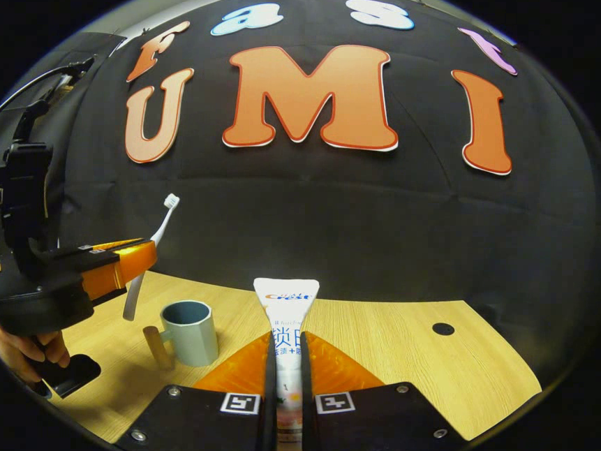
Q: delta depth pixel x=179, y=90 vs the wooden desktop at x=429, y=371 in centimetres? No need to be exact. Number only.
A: 19
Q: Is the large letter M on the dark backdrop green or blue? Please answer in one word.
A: Orange
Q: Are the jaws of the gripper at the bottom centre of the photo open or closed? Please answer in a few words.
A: Mostly closed
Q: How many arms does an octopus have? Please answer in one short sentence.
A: An octopus has eight arms.
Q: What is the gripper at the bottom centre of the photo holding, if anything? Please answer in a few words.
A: A Crest toothpaste tube
